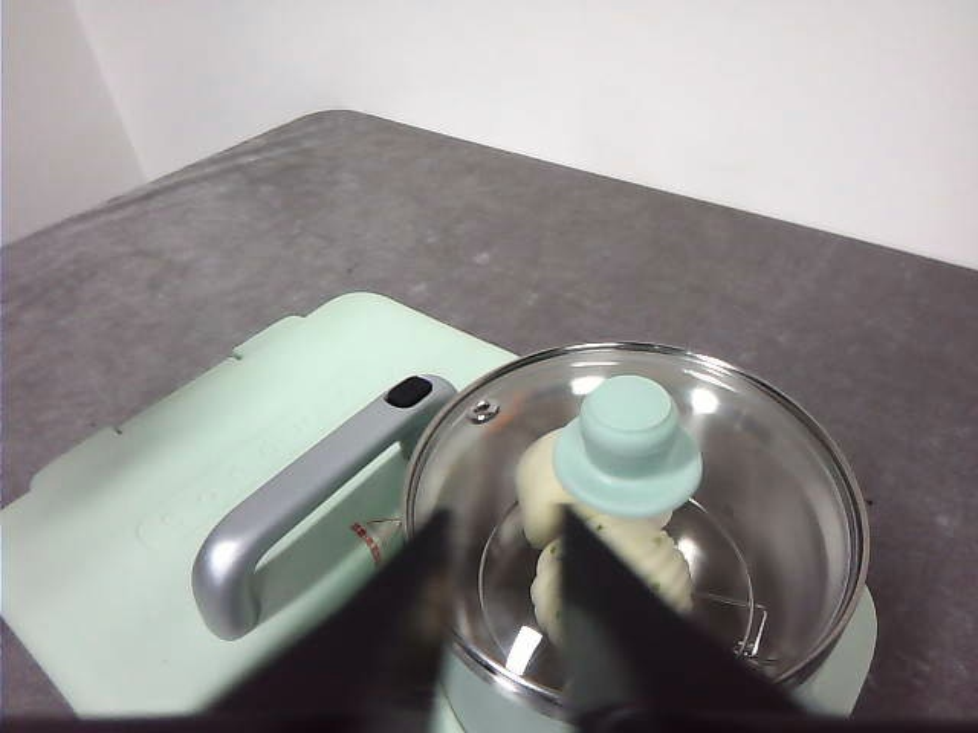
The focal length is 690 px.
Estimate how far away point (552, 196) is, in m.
0.72
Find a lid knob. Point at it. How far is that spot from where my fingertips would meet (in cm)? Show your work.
Where the fingertips would meet: at (506, 529), depth ≈ 12.3 cm
Lid knob: at (627, 458), depth ≈ 21.6 cm
Forward = object depth - fingertip depth = 21.6 - 12.3 = 9.3 cm
Right of the fingertips ≈ 3.9 cm
Down from the fingertips ≈ 0.0 cm
Straight-line distance = √(forward² + right² + down²) = √(9.3² + 3.9² + 0.0²) = 10.1 cm
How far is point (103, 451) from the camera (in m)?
0.35
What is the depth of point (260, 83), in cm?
101.8
